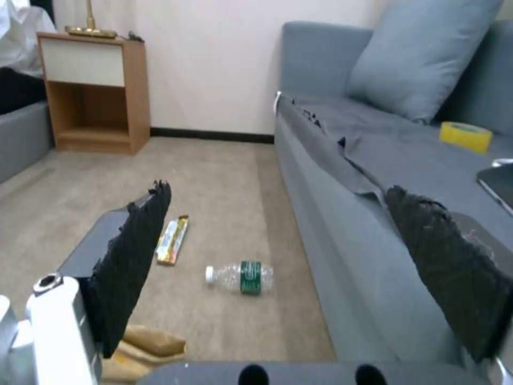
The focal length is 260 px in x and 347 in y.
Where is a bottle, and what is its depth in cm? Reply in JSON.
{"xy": [248, 277], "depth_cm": 67.4}
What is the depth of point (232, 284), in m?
0.697
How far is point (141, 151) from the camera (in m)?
1.468
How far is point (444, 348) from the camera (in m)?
0.280
